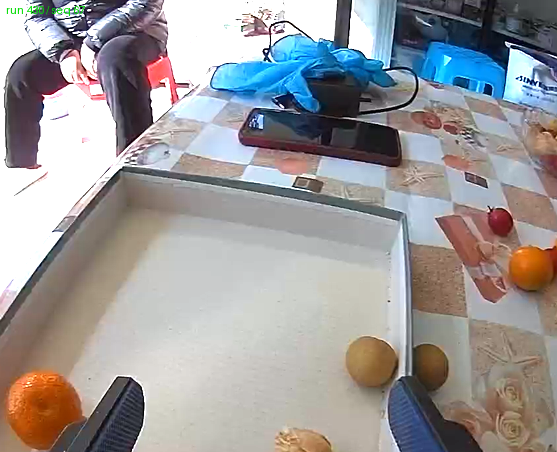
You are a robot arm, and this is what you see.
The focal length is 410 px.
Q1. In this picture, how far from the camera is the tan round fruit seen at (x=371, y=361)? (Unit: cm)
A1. 18.7 cm

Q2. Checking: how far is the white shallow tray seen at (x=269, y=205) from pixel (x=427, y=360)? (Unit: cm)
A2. 14.8 cm

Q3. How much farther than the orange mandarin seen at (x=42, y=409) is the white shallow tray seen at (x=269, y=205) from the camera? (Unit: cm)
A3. 13.9 cm

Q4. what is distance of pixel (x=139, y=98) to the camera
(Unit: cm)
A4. 113.7 cm

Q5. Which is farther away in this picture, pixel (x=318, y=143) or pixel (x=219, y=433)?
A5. Pixel (x=318, y=143)

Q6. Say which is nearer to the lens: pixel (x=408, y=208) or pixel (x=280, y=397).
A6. Pixel (x=280, y=397)

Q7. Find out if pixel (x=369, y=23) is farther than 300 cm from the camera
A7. No

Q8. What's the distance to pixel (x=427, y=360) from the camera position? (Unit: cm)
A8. 19.1 cm

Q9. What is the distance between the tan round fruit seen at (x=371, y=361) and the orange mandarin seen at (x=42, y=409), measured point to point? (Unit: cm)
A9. 15.7 cm

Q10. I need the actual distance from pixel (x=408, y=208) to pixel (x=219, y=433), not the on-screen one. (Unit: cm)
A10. 23.6 cm

